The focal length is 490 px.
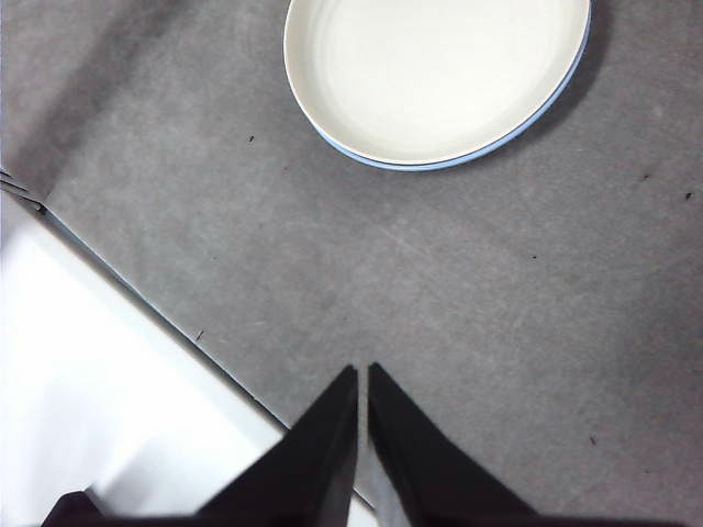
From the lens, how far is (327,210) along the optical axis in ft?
1.174

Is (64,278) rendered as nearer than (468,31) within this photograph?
No

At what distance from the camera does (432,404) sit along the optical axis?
0.990 ft

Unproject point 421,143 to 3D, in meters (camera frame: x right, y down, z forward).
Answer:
(0.041, -0.081, 0.336)

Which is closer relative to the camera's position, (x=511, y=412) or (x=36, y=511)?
(x=511, y=412)

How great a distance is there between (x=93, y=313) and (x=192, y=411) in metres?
0.127

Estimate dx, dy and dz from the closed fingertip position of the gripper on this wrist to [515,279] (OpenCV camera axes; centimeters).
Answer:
(9.4, -1.9, 17.9)

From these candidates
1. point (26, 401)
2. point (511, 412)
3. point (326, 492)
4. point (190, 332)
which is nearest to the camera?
point (326, 492)

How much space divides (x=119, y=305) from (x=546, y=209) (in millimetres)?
327

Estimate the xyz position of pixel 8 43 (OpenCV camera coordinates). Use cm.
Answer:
(-37.8, -23.6, 52.9)

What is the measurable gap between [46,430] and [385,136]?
34.8cm

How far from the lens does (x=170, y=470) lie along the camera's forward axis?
348 millimetres

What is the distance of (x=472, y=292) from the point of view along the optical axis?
0.309 metres

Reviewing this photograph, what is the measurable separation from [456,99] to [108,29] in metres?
0.359

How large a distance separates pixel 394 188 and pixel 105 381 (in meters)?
0.266

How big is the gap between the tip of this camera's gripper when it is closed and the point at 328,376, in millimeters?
211

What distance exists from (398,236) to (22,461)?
1.142 ft

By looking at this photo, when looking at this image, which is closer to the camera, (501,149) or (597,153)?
(597,153)

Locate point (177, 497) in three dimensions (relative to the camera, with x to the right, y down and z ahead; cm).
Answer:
(-12.6, 16.2, 34.2)

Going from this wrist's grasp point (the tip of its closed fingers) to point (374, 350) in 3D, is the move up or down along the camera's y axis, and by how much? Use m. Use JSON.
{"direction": "down", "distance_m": 0.028}

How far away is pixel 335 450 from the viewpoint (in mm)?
83

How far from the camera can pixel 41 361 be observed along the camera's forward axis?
1.344ft

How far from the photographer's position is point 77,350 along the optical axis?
0.400 meters

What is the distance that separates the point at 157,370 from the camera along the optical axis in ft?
1.217

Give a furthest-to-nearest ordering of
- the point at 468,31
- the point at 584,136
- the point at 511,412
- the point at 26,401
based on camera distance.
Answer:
the point at 26,401
the point at 468,31
the point at 584,136
the point at 511,412

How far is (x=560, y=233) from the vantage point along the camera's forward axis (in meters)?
0.299

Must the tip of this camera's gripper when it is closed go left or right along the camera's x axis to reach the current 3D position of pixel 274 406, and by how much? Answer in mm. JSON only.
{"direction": "left", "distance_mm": 59}
